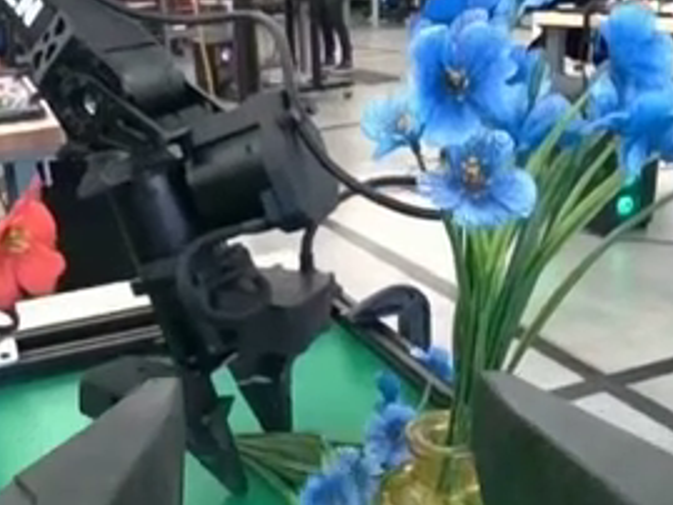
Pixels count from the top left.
pixel (531,116) camera depth	26 centimeters
measured depth of pixel (133,503)	8 centimeters
proximity winner pixel (206,151) vs pixel (651,346)	pixel (206,151)
